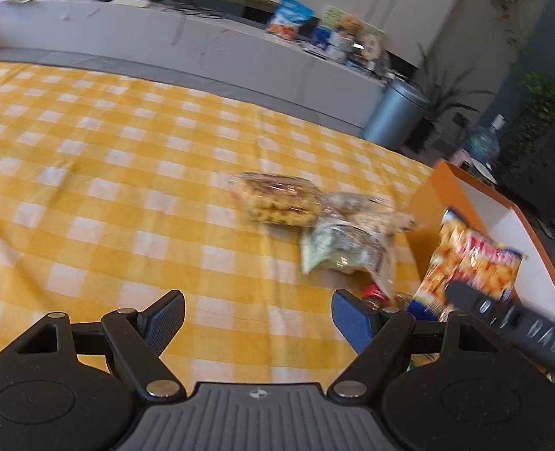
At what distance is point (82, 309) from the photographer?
199 mm

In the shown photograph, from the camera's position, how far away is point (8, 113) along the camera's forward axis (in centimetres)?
29.2

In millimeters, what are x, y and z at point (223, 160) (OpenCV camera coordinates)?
(-66, -80, 388)

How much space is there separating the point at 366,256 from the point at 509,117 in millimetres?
2681

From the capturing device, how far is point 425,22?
1537mm

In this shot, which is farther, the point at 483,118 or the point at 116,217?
the point at 483,118

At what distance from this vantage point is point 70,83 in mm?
385

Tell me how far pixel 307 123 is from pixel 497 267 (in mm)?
457

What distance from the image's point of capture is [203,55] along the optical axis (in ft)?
4.63

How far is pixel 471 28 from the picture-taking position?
1.55 m

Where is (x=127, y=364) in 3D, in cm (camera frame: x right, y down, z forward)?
(-3.5, 3.4, 6.5)

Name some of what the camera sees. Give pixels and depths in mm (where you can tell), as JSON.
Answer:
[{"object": "clear wrapped packet", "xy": [346, 246]}, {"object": "waffle pack", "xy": [277, 204], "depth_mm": 315}]

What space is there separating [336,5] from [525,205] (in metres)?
2.57

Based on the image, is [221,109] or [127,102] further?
[221,109]

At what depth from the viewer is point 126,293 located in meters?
0.23

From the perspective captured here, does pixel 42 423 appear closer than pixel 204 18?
Yes

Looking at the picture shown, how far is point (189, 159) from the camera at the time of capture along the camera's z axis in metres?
0.36

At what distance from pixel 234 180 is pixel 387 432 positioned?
1.004 ft
